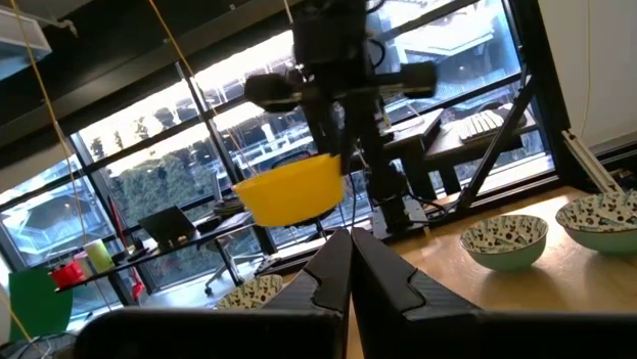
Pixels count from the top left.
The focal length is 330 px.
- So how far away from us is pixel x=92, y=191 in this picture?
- 3.49 m.
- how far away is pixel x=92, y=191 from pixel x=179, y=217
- 1.93 m.
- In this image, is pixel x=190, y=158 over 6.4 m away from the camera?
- No.
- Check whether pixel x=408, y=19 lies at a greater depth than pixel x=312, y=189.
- Yes.
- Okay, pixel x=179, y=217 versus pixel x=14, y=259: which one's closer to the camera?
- Pixel x=179, y=217.
